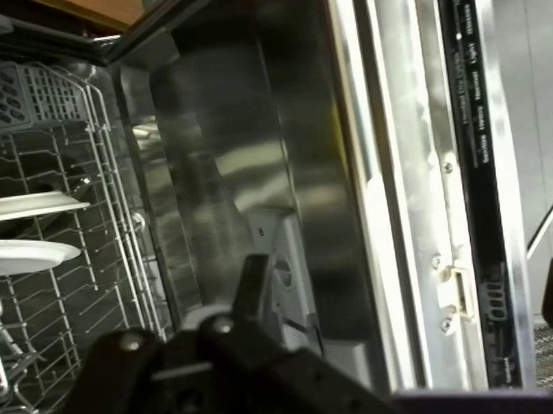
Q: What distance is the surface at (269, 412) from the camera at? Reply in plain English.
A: About 9.1 centimeters.
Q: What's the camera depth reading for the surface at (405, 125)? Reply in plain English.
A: Around 29.6 centimeters.
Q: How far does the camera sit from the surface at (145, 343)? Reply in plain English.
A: 10.7 centimeters.
